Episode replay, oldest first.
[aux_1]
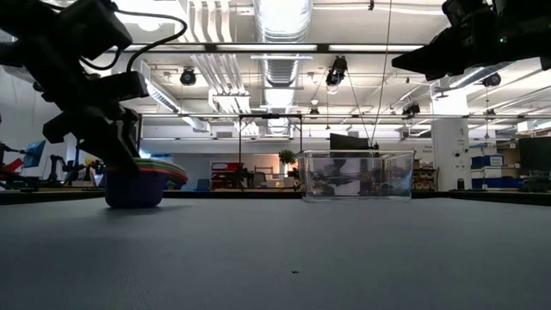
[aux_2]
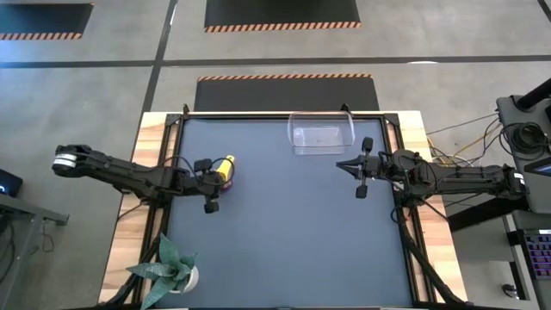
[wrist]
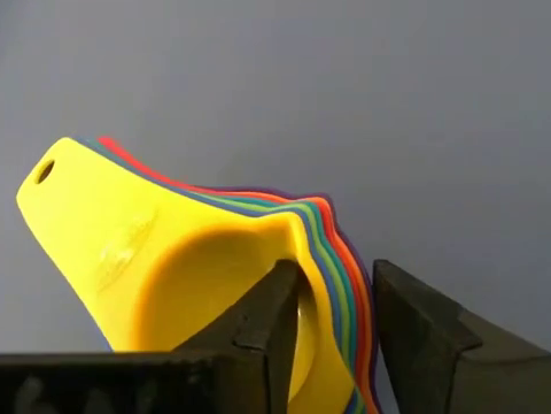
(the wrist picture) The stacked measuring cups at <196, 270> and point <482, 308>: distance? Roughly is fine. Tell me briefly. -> The real-world distance between the stacked measuring cups at <196, 270> and point <482, 308> is approximately 4 inches.
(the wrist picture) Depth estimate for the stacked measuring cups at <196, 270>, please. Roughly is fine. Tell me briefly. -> The camera is separated from the stacked measuring cups at <196, 270> by 4 inches.
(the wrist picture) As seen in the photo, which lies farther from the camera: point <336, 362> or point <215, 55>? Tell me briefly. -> Measured from the camera, the farther of point <336, 362> and point <215, 55> is point <215, 55>.
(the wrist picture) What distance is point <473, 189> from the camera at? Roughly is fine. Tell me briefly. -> Looking through the camera, point <473, 189> is about 6 inches away.
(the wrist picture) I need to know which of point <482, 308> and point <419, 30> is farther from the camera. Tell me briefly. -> Between point <482, 308> and point <419, 30>, the one lying at greater depth is point <419, 30>.
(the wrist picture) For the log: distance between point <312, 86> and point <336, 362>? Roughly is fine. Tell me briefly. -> Straight-line distance, point <312, 86> to point <336, 362>: 5 inches.
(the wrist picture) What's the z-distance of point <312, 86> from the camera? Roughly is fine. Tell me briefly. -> Point <312, 86> sits 7 inches from the camera.
